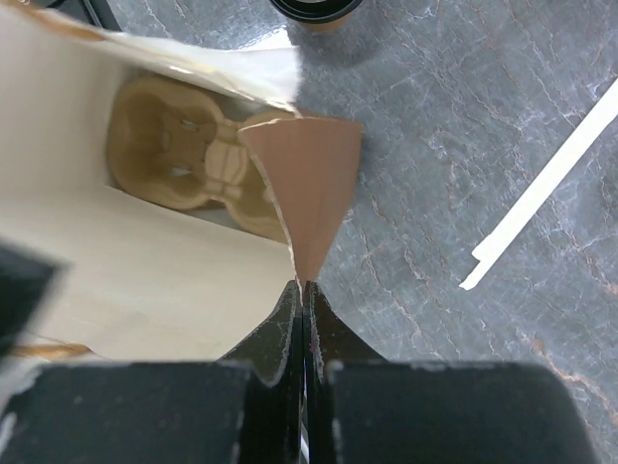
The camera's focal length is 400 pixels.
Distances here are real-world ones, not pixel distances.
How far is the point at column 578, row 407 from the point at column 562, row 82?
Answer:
about 36.7 centimetres
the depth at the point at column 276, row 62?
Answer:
about 39.3 centimetres
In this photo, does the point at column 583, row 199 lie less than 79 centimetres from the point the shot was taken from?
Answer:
yes
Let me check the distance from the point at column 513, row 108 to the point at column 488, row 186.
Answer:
about 7.9 centimetres
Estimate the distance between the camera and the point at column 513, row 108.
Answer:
about 38.6 centimetres
